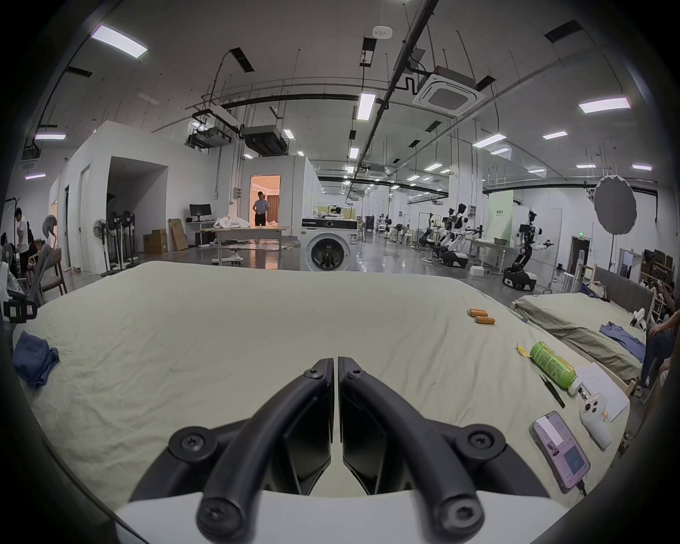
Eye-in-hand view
Input: What's the z-distance of pixel (312, 265) from the camera, in feet?
Output: 6.9 ft
Input: Which has more distance from the camera: pixel (468, 117) or pixel (197, 423)?
Output: pixel (468, 117)
Input: From where the camera is, is pixel (479, 324) the more distant one compared to pixel (300, 173)? Reply YES or NO.
Output: NO
Input: Order pixel (252, 360) and pixel (248, 142) by distance to the camera: which is closest?
Output: pixel (252, 360)
Input: Say how far pixel (468, 117) is from pixel (312, 265). In feet, please.
Output: 18.6 ft
Input: Report the point-to-point distance between pixel (300, 173) and pixel (252, 360). In feet, please.
Output: 22.9 ft
